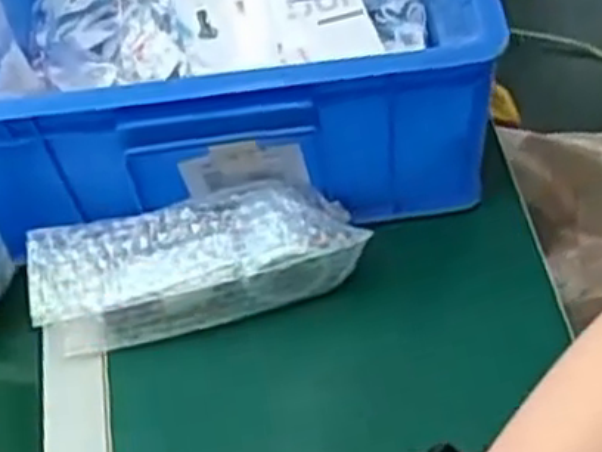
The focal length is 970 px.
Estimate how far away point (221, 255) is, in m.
0.604
